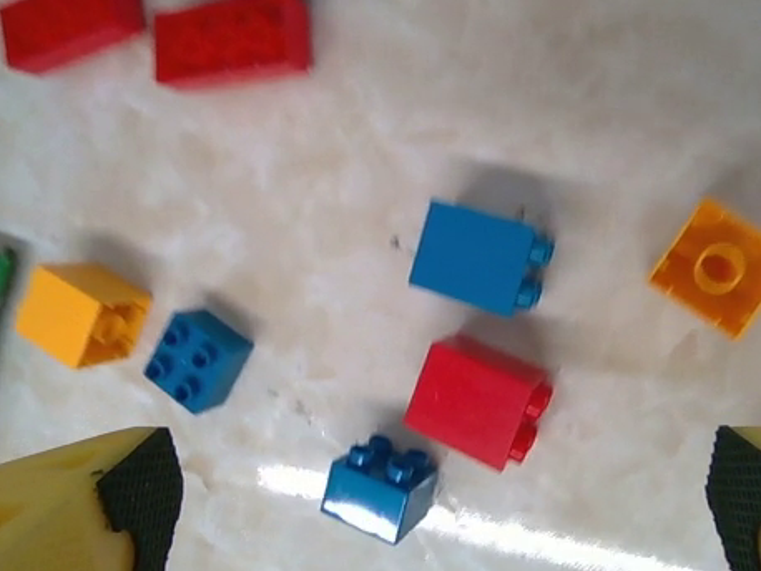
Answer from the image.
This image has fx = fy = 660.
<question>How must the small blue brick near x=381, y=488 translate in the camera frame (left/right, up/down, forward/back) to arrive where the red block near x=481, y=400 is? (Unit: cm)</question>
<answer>right by 3.4; up by 3.3; back by 0.8</answer>
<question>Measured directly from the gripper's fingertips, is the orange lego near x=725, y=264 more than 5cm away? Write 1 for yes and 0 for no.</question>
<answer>1</answer>
